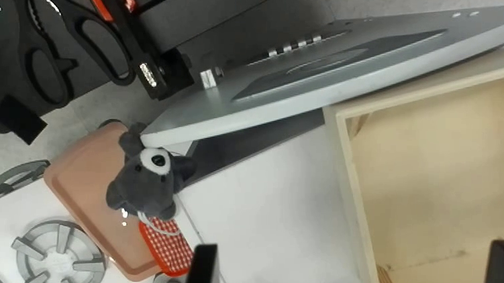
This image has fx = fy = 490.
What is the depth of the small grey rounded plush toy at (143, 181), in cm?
29.3
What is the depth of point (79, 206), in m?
0.731
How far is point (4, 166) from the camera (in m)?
1.194
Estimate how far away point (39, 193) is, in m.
0.730
